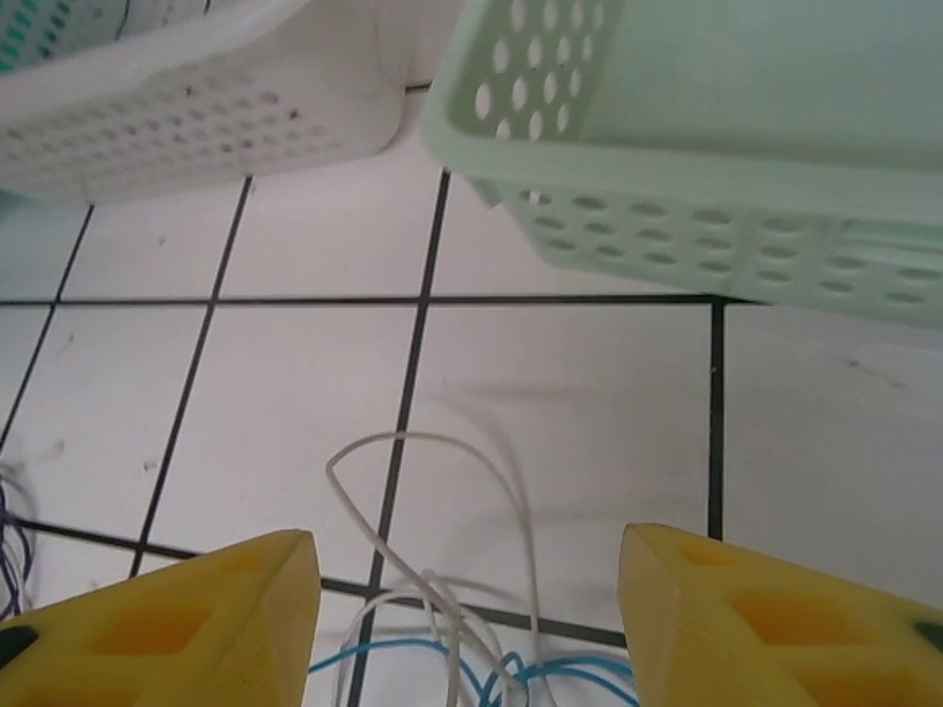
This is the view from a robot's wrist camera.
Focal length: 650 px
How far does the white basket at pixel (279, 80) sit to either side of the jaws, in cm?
5.7 cm to the left to line up with the white basket at pixel (279, 80).

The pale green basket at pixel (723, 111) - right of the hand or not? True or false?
true

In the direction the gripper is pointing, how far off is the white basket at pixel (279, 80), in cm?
Around 14.4 cm to go.

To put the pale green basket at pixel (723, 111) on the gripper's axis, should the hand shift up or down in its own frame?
In the end effector's frame, the vertical direction toward the pale green basket at pixel (723, 111) is up.

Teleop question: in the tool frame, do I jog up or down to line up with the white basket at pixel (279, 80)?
In the gripper's frame, pointing straight at the white basket at pixel (279, 80) requires the gripper to move up.

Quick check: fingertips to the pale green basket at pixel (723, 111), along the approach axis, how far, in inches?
Approx. 6.3 in.

